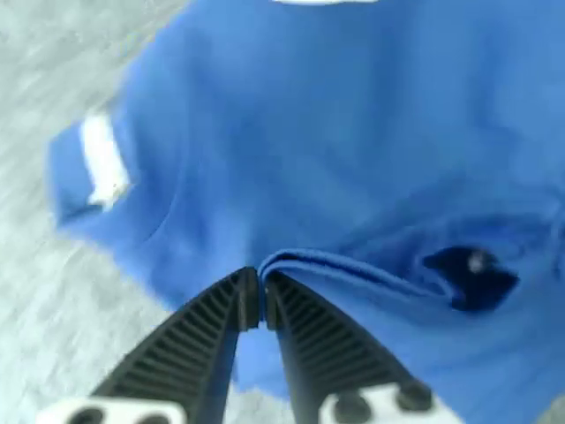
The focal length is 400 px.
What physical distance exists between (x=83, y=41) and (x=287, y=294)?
148 millimetres

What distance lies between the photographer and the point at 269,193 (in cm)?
14.9

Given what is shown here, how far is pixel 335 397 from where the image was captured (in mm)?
79

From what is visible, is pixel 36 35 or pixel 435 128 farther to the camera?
pixel 36 35

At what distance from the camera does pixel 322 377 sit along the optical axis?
0.282ft

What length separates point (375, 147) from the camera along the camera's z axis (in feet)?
0.471

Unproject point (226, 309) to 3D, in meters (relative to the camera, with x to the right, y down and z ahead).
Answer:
(-0.015, 0.026, 0.109)

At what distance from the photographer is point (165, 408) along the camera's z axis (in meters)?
0.075

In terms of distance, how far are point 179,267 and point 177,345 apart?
0.209 ft

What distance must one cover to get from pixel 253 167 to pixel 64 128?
9.9cm

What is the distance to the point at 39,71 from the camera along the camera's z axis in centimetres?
18.6

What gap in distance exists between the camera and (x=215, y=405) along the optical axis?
9.0 centimetres

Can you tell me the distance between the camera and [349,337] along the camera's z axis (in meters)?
0.097

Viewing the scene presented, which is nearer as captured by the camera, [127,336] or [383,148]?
[383,148]

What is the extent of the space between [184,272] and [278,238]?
1.55 inches

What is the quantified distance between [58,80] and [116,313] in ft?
0.363

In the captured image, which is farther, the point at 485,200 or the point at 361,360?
the point at 485,200

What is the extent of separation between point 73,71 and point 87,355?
134mm

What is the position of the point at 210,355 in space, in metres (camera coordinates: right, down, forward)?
(-0.016, 0.033, 0.091)

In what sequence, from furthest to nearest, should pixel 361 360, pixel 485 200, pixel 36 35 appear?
1. pixel 36 35
2. pixel 485 200
3. pixel 361 360

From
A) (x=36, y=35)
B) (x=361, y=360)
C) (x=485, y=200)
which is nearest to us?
(x=361, y=360)

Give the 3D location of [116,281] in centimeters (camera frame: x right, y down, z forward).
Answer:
(-7.7, 3.2, 18.6)

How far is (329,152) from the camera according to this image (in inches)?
5.72
